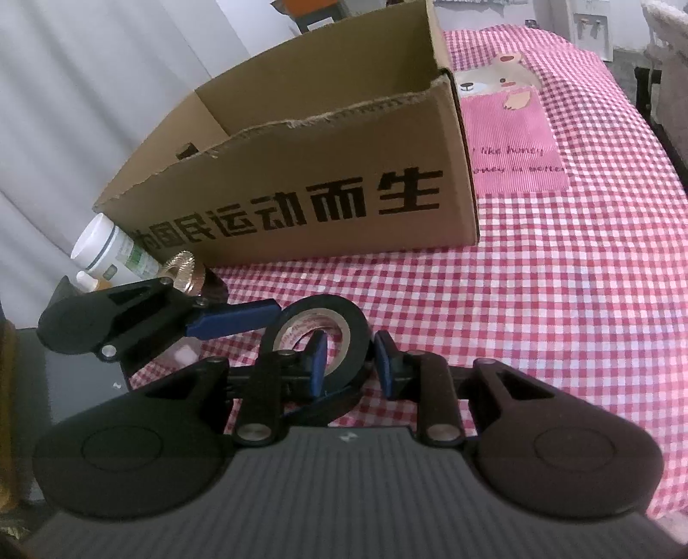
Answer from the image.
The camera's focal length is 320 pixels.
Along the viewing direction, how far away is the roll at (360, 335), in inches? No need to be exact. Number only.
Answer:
6
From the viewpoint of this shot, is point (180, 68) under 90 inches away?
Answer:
Yes
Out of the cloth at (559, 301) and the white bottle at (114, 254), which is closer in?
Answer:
cloth
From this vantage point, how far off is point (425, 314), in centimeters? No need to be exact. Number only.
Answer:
18
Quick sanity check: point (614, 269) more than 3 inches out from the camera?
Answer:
Yes
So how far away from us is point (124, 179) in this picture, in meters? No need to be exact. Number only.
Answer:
0.26
